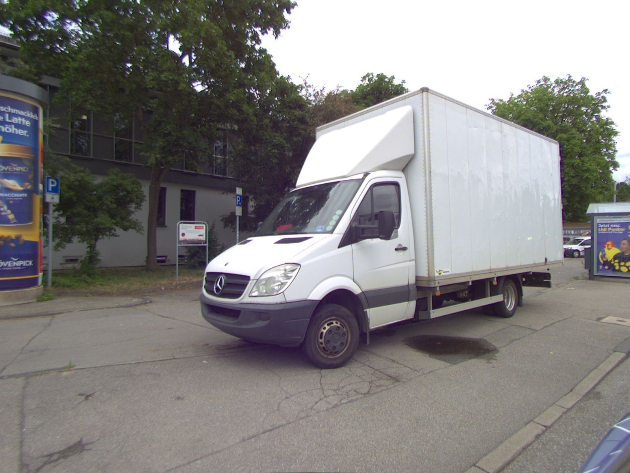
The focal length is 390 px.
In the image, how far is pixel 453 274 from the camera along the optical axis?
5.47 metres

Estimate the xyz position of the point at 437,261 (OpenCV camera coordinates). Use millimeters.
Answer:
(1622, 323, 5208)

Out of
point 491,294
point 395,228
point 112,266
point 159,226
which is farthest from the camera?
point 159,226

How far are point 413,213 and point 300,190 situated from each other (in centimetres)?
164

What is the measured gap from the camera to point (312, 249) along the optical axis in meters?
4.20

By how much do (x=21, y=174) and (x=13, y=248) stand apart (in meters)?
1.38

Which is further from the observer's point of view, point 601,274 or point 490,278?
point 601,274

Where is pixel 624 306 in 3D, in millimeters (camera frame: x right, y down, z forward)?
(6599, 1437, 8404)

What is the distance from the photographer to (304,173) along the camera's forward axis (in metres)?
5.95

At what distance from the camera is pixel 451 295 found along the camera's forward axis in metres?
7.47

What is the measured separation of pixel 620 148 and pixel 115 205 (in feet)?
148

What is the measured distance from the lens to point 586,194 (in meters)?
37.9

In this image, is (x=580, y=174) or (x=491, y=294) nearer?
(x=491, y=294)

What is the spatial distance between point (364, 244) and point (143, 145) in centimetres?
973

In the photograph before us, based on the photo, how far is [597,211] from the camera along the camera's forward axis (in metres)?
14.0

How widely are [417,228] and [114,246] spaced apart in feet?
48.5

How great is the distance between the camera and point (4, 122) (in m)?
7.24

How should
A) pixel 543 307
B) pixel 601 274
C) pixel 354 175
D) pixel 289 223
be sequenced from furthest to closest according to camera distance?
pixel 601 274 → pixel 543 307 → pixel 289 223 → pixel 354 175

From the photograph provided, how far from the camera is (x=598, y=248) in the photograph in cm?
1390

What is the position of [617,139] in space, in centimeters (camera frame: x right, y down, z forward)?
(2894, -890, 3742)

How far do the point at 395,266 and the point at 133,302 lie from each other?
5286 mm

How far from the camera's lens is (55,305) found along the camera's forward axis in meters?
7.14

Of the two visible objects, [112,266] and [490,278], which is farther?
[112,266]
